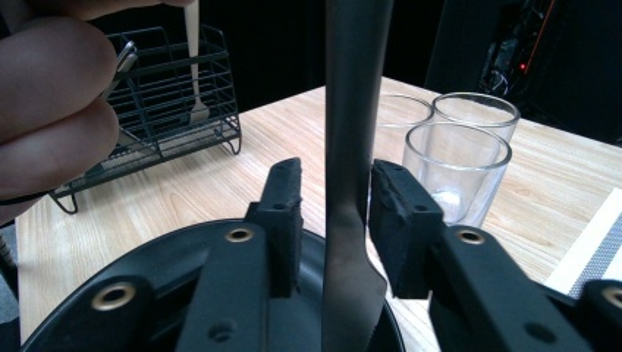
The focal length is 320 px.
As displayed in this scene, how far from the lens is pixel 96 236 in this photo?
29.9 cm

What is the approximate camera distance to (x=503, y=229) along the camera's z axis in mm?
287

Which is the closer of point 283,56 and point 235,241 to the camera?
point 235,241

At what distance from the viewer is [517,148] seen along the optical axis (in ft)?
1.31

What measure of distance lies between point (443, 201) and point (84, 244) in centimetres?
31.1

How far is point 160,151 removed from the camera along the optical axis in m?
0.35

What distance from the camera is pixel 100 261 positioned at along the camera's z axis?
275 mm

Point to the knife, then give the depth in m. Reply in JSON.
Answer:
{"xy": [352, 147], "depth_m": 0.077}

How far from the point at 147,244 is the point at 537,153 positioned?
0.44 meters

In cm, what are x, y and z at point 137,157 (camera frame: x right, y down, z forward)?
(-19.7, -2.1, 36.2)

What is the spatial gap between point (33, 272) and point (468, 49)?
5.073 feet

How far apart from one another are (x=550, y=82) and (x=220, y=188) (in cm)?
190.0

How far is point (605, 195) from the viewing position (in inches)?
12.54

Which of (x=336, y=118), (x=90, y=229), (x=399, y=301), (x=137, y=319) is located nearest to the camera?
(x=137, y=319)

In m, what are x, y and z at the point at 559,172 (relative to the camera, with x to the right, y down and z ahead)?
(0.280, -0.004, 0.355)

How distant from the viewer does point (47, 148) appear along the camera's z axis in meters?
0.08

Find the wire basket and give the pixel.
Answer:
(172,94)

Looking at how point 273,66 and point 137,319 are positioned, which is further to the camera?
point 273,66

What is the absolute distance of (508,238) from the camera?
0.28 metres
